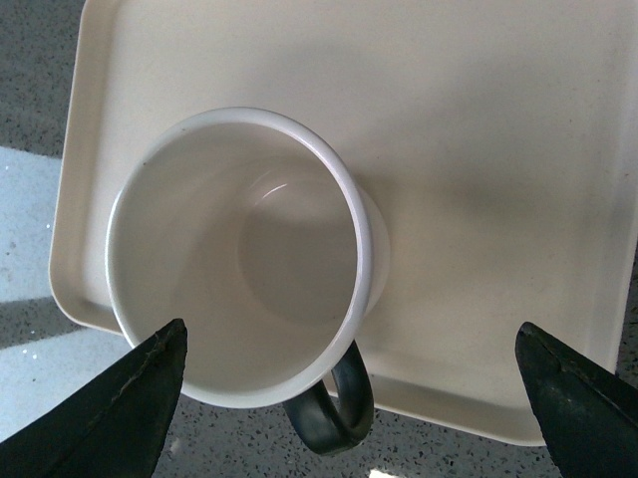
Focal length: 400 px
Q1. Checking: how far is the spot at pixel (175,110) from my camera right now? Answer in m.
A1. 0.236 m

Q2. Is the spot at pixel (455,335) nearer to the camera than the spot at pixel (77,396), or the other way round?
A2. the spot at pixel (77,396)

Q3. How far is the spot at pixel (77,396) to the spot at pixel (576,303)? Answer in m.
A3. 0.187 m

